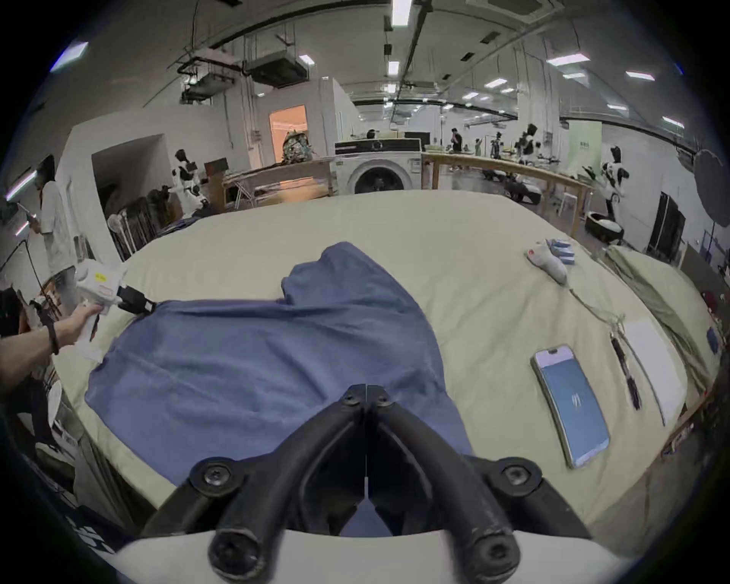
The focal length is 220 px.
Depth reading at the spot at (519, 351)? A rough figure will do. Tell me briefly.

About 9 inches.

Depth reading at the spot at (181, 276)? A rough figure will do. Tell me briefly.

About 18 inches.

Depth reading at the spot at (343, 149)? A rough figure will do. Tell me briefly.

About 49 inches.

Depth reading at the spot at (259, 131)? A rough figure will do. Tell me briefly.

About 184 inches.

Depth reading at the spot at (282, 360)? A rough figure will do. Tell me briefly.

About 8 inches.

Depth reading at the spot at (278, 111)? A rough figure will do. Tell me briefly.

About 176 inches.

For this image, determine the depth of the spot at (226, 321). A rough figure will do. Tell me briefly.

Depth: 12 inches.

